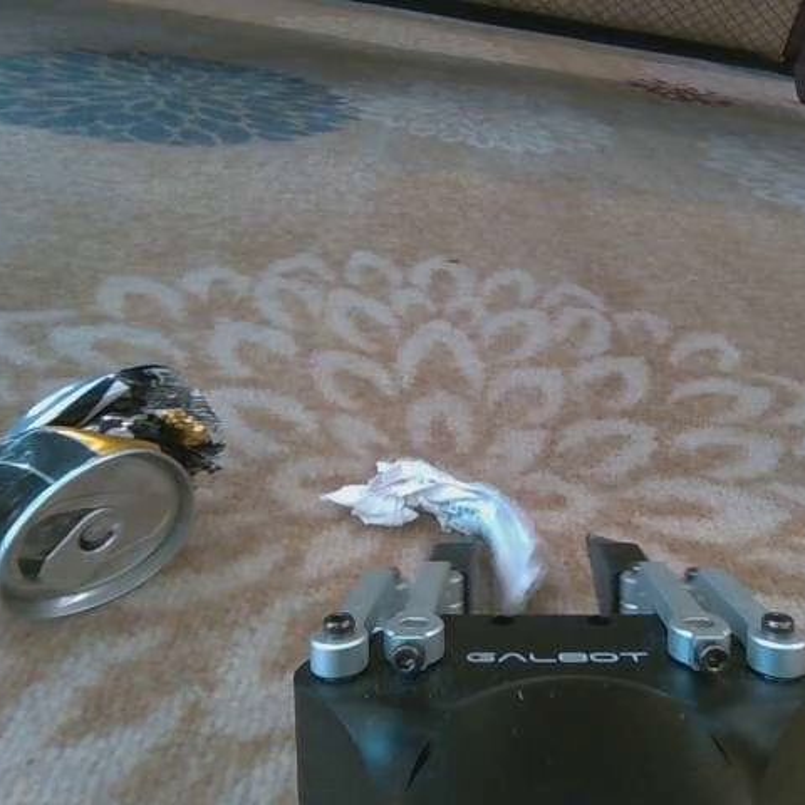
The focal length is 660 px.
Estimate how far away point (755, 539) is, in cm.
25.7
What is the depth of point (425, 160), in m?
0.60
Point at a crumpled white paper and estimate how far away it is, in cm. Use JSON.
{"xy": [435, 503], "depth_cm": 23.5}
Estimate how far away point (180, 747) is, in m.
0.16
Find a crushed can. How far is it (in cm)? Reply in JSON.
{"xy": [83, 503], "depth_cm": 16.6}
